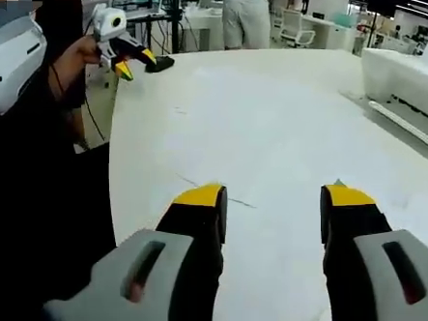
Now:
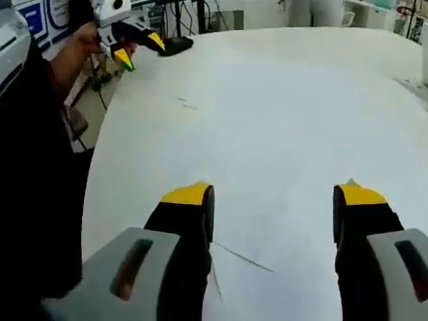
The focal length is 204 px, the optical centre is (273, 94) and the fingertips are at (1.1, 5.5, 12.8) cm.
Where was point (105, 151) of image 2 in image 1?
[119, 153]
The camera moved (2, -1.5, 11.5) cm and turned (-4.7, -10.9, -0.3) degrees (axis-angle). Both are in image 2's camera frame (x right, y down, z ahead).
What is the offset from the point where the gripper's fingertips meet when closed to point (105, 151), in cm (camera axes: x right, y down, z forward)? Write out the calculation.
In image 1: (119, 153)
Lens distortion: too large to triangulate
Depth by eye ~ 18.3 cm
Right of the camera ~ -21.1 cm
Down from the camera ~ 7.1 cm
From the fingertips = (right, down, depth) - fingertips = (-21.1, 7.1, 18.3) - (1.1, 5.5, 12.8) = (-22.2, 1.6, 5.5) cm
Between the fingers? no
